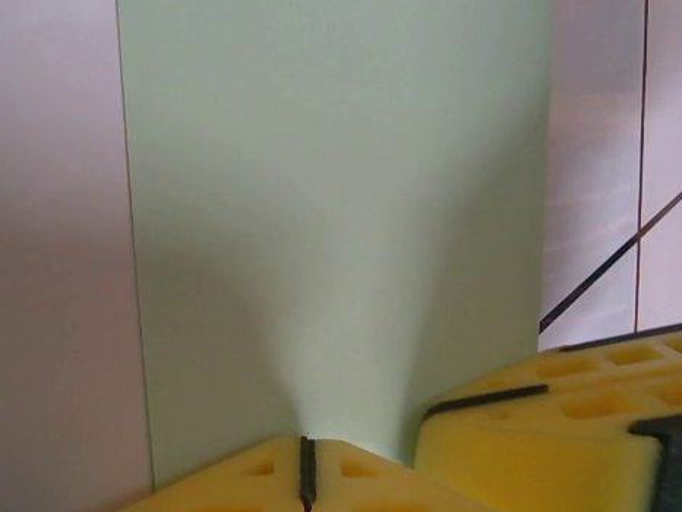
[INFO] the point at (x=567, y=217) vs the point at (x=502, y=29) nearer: The point at (x=502, y=29)
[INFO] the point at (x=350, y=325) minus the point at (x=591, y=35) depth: -70 mm
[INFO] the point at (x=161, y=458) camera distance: 76 mm
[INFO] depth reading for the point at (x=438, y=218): 120 mm
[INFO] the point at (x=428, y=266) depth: 120 mm
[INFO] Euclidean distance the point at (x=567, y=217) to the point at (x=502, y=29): 65 mm
